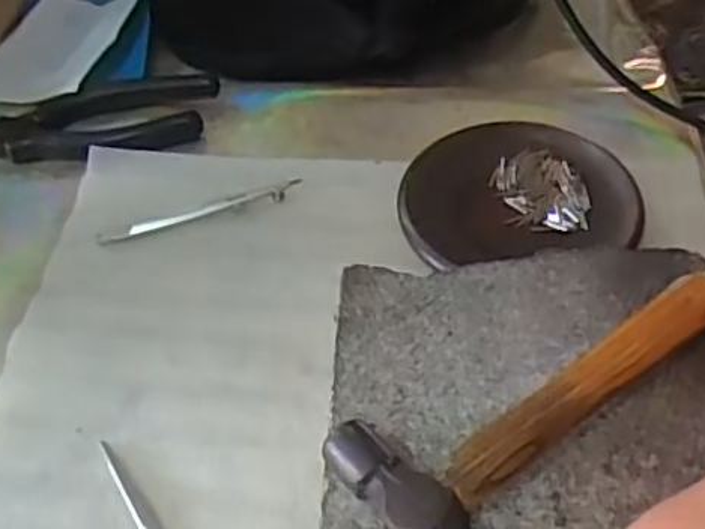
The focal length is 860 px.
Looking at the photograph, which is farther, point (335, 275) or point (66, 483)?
point (335, 275)

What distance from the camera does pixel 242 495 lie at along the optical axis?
34.3 cm

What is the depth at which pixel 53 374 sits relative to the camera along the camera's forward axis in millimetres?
376

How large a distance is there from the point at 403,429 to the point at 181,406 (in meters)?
0.116

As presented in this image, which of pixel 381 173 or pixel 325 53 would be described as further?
pixel 325 53

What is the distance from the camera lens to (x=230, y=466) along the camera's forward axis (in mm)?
351

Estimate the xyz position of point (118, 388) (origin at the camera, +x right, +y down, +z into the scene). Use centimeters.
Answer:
(-10.3, 5.4, 37.1)

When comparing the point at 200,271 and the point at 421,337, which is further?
the point at 200,271

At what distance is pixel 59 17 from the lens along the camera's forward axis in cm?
58.1

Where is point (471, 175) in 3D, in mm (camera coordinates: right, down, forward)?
(61, -46, 445)

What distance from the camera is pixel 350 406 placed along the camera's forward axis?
0.989 ft

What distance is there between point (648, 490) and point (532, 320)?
7.4cm

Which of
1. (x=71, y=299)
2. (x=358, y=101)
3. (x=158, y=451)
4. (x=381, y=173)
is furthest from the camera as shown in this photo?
(x=358, y=101)

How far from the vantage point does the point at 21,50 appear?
0.548 m

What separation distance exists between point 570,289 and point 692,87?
109.7 centimetres

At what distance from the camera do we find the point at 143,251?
1.402 feet

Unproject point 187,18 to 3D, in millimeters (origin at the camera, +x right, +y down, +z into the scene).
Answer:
(-104, -155, 536)

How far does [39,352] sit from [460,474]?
0.212 m

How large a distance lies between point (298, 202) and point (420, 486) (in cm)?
21.8

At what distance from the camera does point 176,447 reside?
1.169 feet

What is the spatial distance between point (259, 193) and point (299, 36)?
0.124 m

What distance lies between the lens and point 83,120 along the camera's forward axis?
1.592 feet

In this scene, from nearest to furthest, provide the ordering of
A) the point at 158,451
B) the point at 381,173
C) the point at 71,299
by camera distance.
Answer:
1. the point at 158,451
2. the point at 71,299
3. the point at 381,173
